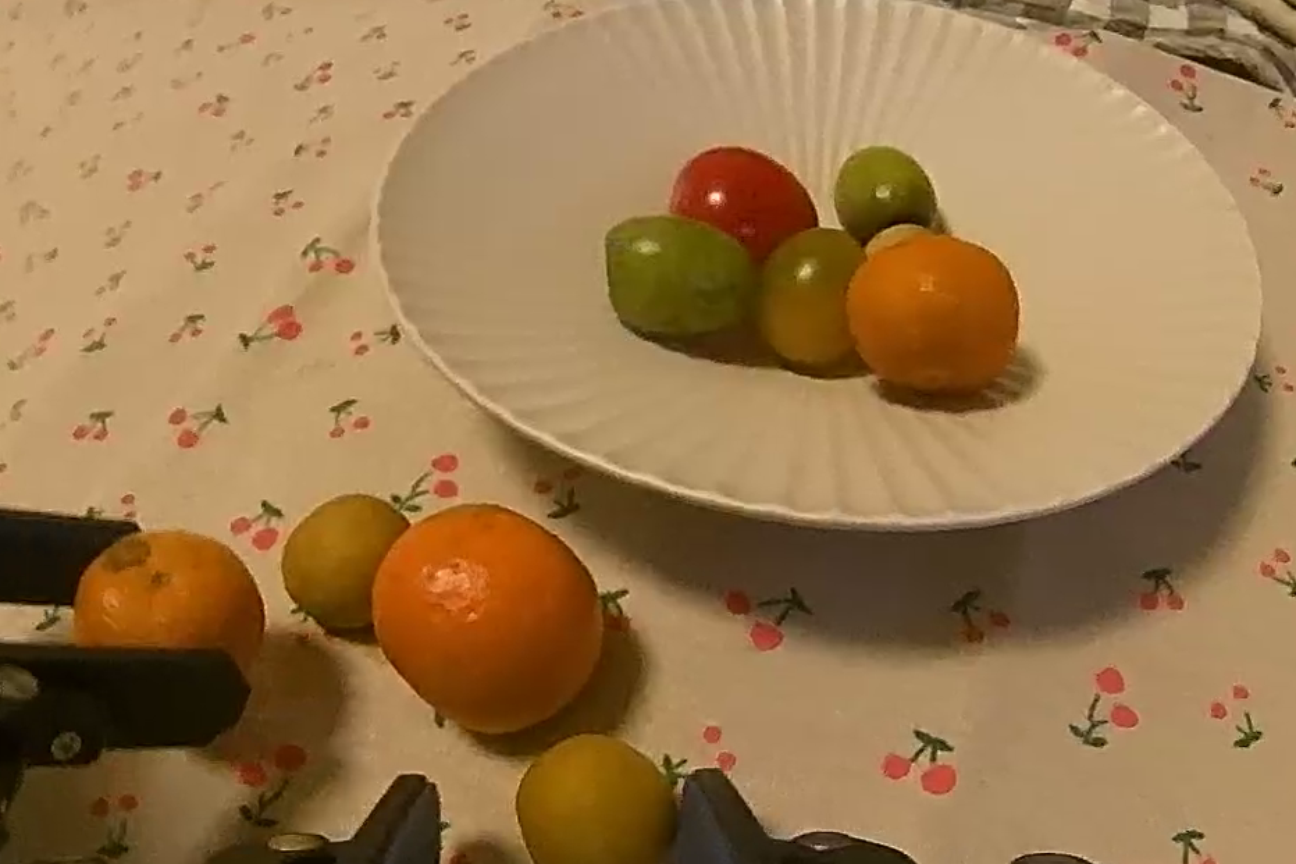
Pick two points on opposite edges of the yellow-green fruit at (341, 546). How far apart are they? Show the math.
Physical size ≈ 2.7 cm
Edges: (314, 622), (360, 494)
Size in pixels = √((360 - 314)² + (622 - 494)²) = 136 px
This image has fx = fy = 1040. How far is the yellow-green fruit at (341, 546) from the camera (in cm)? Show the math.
Depth = focal length · physical size / size in pixels = 1040 · 2.7 / 136 = 20.6 cm
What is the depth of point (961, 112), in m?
0.266
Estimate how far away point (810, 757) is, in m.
0.183
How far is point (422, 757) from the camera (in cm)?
19.2
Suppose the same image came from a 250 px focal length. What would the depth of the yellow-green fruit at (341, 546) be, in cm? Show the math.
Depth = focal length · physical size / size in pixels = 250 · 2.7 / 136 = 5.0 cm
